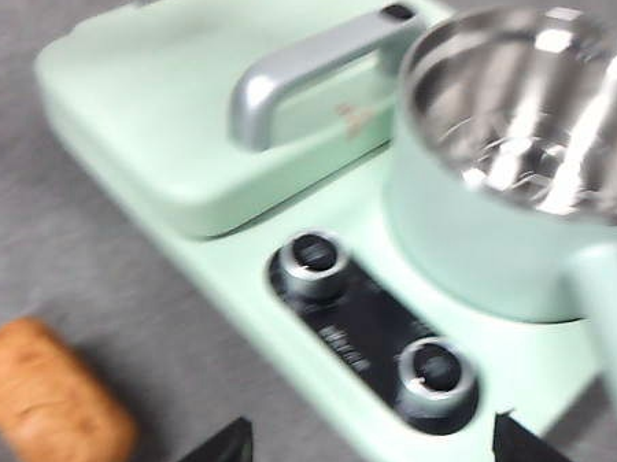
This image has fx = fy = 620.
<question>Which half of the picture would contain the part of the small mint-green steamer pot @ <546, 167>, right or left, after a flip that keeps the left and right edges where they are? Format: JSON</question>
<answer>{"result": "right"}</answer>
<question>To remove the orange-brown cracked potato from the shot by discarding one half, left or right, which half goes? Format: JSON</question>
<answer>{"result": "left"}</answer>
<question>Sliding the camera sideways to centre the small mint-green steamer pot @ <546, 167>, which way should it move, left or right? Format: JSON</question>
<answer>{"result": "right"}</answer>
